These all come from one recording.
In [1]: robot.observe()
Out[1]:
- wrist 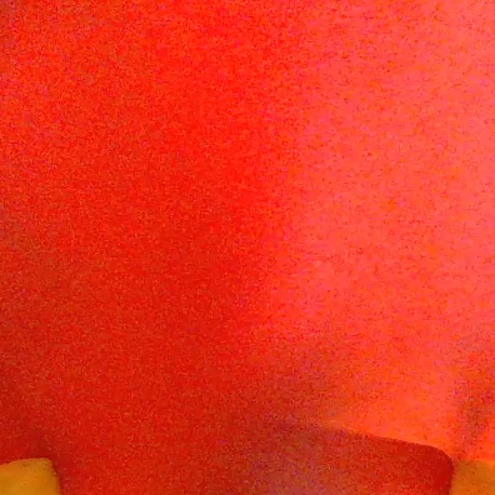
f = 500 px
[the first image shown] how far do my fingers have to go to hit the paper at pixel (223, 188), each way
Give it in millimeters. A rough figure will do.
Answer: 5 millimeters left, 55 millimeters up and 5 millimeters forward
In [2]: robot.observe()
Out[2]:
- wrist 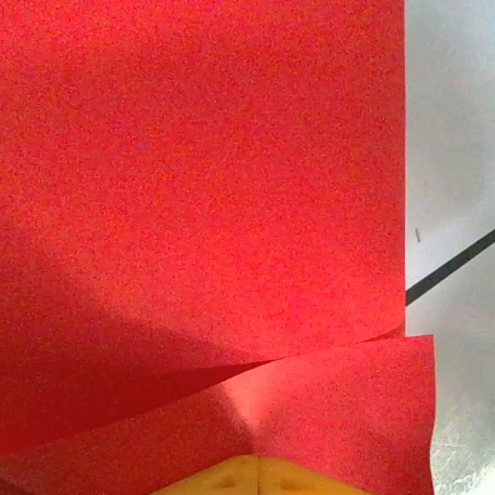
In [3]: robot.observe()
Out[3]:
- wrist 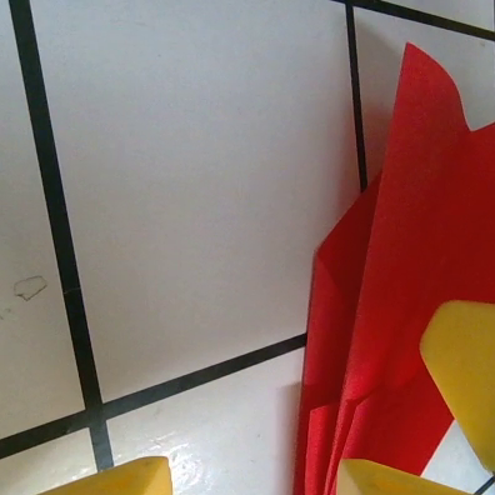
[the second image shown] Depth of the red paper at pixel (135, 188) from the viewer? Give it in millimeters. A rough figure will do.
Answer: approx. 74 millimeters
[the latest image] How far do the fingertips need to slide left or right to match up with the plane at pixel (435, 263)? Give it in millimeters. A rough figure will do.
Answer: 66 millimeters right
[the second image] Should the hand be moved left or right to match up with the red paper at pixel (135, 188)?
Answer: left
